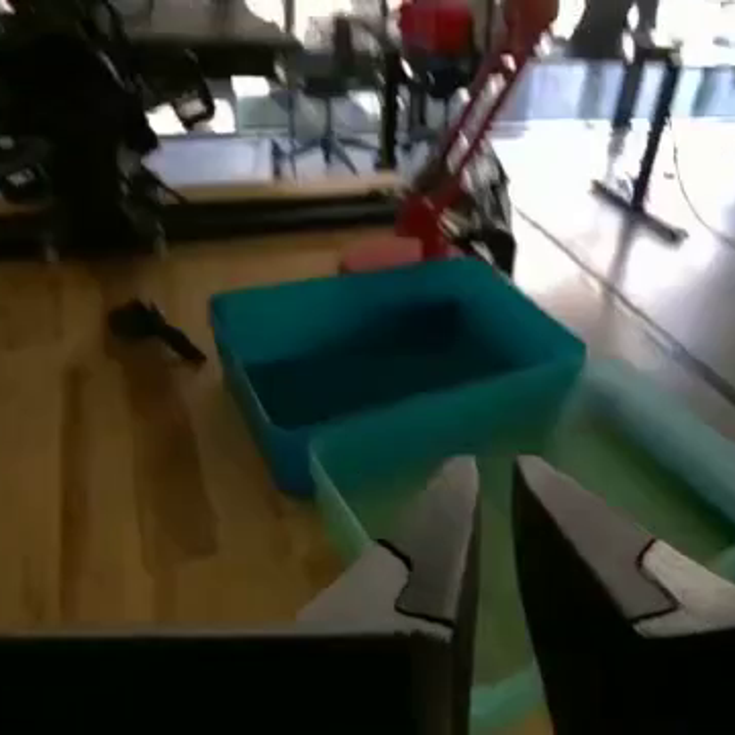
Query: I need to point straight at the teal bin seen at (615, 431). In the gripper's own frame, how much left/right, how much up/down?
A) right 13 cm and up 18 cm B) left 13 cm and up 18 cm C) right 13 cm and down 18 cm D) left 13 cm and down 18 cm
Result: C
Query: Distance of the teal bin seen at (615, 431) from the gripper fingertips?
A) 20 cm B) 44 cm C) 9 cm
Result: B
